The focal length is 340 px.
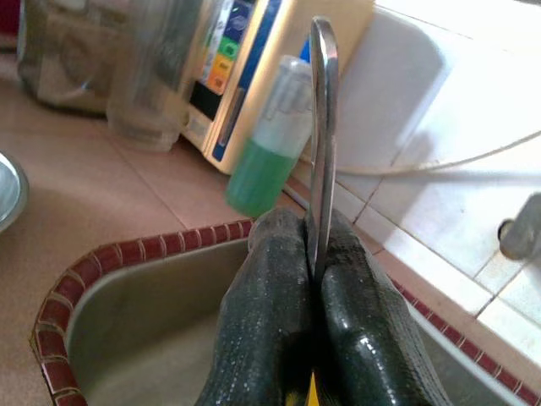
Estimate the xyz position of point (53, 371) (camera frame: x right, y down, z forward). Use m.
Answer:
(-0.103, 0.083, 0.164)

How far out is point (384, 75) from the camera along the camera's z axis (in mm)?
447

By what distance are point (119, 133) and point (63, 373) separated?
11.33 inches

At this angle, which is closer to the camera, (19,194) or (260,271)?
(260,271)

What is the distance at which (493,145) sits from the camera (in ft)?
1.240

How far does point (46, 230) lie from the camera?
0.237 metres

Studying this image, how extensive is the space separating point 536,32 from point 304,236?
1.396 ft

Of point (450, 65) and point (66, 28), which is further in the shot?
point (450, 65)

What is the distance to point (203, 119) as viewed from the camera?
15.86 inches

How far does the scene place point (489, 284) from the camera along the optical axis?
1.273 feet

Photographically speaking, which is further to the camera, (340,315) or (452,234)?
(452,234)

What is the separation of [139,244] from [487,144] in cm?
37.7

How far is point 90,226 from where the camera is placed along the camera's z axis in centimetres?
25.8

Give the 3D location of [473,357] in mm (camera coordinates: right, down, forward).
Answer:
(199, 155, 330)

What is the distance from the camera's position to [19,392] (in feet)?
0.495

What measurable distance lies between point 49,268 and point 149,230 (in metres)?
0.084

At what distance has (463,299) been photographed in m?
0.404
